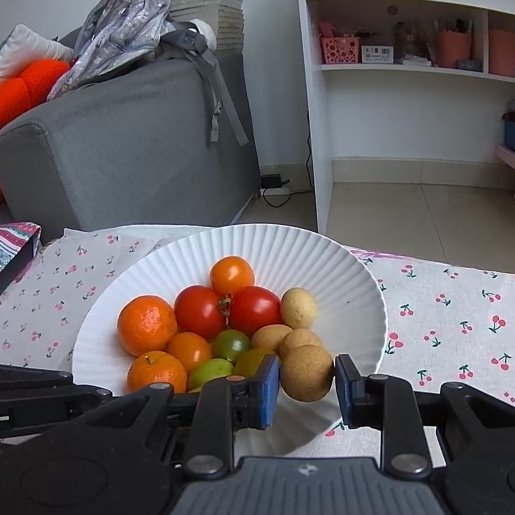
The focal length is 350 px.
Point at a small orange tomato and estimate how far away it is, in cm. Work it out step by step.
Position in the image: (231, 274)
Endpoints: (210, 284), (250, 266)
Span in the image = √((250 - 210)² + (284 - 266)²) = 44 px
Actual span ≈ 3.2 cm
Distance = focal length × actual span / span in the image = 350 × 3.2 / 44 = 25.5 cm
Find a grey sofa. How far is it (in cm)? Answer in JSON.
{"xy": [123, 138], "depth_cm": 46.6}
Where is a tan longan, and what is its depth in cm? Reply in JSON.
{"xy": [307, 372], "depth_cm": 13.6}
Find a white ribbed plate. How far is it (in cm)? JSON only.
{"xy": [347, 287], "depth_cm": 23.5}
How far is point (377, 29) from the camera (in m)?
0.84
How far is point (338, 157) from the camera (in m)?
1.19
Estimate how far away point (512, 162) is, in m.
0.94
